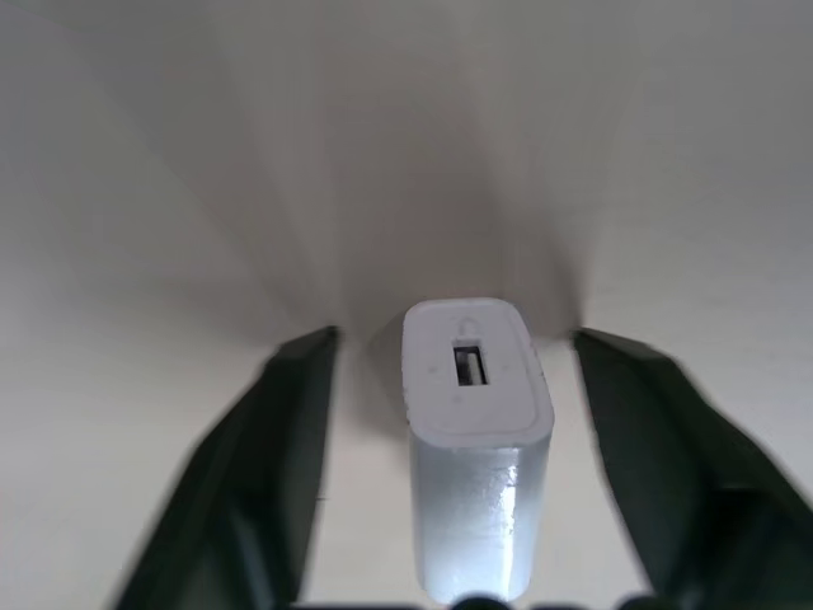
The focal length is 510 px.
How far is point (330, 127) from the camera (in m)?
0.08
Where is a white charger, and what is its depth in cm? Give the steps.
Location: (474, 432)
Edge pixels: (411, 455), (549, 445)
Size in pixels = sqrt((549 - 411)^2 + (455 - 445)^2) = 138 px
Real size ≈ 2.2 cm
Depth = focal length * real size / size in pixels = 510 * 2.2 / 138 = 8.1 cm
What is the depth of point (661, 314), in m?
0.10
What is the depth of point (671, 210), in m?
0.09
